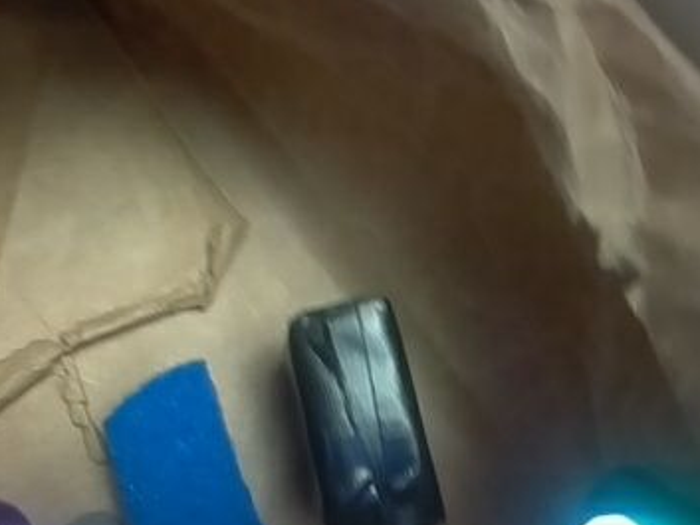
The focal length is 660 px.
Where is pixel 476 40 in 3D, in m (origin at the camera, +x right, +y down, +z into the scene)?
(0.019, -0.033, 0.101)

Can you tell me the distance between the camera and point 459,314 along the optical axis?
16.6 cm

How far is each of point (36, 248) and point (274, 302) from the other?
0.06 m

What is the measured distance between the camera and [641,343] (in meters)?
0.10

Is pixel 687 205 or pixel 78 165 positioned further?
pixel 78 165

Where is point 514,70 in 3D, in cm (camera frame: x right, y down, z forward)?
(2.4, -2.8, 9.9)

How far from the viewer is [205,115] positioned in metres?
0.17

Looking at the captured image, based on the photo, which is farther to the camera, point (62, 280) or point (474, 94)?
point (62, 280)

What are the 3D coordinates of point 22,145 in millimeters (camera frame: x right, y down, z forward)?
(-82, -30, 158)

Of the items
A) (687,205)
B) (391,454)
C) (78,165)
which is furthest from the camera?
(78,165)

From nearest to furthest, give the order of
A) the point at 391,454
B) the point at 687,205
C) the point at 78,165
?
the point at 687,205
the point at 391,454
the point at 78,165

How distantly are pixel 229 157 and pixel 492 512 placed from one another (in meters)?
0.11

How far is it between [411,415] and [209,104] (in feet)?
0.32

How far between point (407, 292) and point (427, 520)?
0.200 ft

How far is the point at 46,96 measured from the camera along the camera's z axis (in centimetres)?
16.3

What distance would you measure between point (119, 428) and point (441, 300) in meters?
0.08

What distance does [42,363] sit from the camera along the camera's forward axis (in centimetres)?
14.4

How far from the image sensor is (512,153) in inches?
4.55

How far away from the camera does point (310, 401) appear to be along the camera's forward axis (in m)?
0.13

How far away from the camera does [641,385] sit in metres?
0.10

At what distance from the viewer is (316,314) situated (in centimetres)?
13.1

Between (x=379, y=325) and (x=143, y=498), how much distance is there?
0.198ft

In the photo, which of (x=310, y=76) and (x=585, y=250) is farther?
(x=310, y=76)
